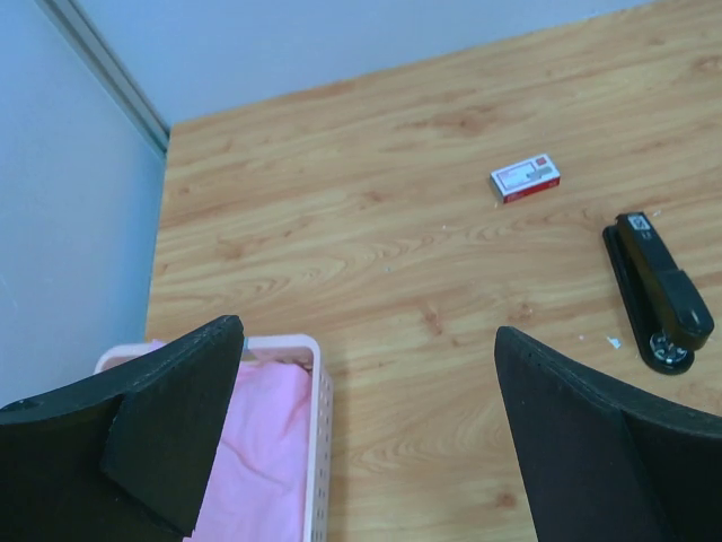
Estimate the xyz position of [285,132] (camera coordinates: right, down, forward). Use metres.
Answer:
(-0.118, -0.204, 0.631)

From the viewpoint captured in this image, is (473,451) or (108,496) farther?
(473,451)

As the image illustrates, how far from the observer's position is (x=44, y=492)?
6.3 centimetres

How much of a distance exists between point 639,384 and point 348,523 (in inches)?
11.03

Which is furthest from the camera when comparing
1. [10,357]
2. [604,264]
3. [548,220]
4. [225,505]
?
[548,220]

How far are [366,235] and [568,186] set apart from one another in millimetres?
237

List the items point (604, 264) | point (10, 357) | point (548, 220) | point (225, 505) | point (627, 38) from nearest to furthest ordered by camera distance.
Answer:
point (225, 505), point (10, 357), point (604, 264), point (548, 220), point (627, 38)

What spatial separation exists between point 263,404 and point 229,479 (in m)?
0.060

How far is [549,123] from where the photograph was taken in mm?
550

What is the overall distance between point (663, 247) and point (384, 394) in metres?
0.288

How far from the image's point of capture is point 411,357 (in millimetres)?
435

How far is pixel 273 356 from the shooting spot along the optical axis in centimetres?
38.7

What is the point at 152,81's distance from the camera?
628 millimetres

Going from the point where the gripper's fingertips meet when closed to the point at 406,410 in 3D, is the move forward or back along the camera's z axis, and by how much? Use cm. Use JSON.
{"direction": "forward", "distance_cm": 26.1}

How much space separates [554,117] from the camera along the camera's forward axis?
55.3 cm

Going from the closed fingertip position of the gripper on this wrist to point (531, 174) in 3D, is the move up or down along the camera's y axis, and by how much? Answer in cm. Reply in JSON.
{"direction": "up", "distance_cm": 13.2}

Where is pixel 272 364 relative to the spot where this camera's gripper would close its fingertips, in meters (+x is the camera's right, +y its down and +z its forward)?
(-0.083, 0.059, 0.236)

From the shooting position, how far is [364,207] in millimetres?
537

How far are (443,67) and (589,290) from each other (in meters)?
0.395

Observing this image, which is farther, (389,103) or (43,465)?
(389,103)

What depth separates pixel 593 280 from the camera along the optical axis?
0.438 meters

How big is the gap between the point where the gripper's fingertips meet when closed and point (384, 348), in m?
0.301

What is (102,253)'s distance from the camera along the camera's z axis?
516mm

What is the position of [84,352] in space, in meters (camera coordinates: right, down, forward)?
(-0.297, 0.081, 0.456)

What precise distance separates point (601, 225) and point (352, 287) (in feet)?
0.903

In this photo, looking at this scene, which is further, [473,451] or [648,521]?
[473,451]

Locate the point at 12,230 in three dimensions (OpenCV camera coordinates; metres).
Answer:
(-0.328, -0.041, 0.402)
